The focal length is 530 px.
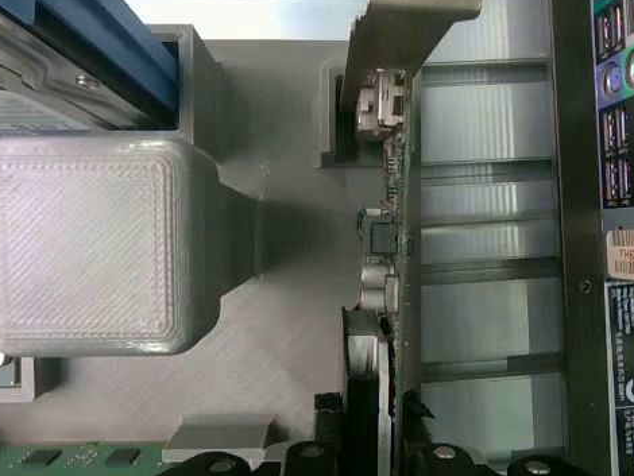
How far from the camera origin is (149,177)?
6.8 cm

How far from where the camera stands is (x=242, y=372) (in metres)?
0.21

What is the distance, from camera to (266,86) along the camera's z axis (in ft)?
0.68

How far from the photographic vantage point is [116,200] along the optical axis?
6.7 cm

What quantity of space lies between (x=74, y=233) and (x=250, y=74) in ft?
0.51

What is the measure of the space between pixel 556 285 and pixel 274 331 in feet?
0.38

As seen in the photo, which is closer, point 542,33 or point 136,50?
point 136,50

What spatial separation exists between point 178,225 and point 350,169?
14.5cm

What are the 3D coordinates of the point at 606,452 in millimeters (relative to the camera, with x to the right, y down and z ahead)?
(111, 82, 195)

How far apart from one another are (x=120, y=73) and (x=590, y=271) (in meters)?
0.17

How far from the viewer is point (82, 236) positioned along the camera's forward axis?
2.65 inches

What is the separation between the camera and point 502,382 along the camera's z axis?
0.696ft

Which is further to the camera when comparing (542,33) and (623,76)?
(542,33)

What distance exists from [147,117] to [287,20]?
0.276ft

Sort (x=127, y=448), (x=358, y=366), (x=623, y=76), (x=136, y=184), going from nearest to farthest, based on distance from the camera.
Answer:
(x=136, y=184), (x=358, y=366), (x=623, y=76), (x=127, y=448)

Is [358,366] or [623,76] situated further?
[623,76]

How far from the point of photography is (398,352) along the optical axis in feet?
0.43

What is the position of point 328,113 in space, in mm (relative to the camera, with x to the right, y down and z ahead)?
(4, -39, 167)

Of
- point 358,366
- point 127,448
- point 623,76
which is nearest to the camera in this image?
point 358,366

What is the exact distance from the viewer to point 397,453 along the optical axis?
4.97 inches

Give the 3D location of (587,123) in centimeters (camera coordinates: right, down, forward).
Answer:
(10.0, -4.3, 19.2)

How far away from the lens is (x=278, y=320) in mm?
209

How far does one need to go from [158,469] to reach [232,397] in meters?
0.04
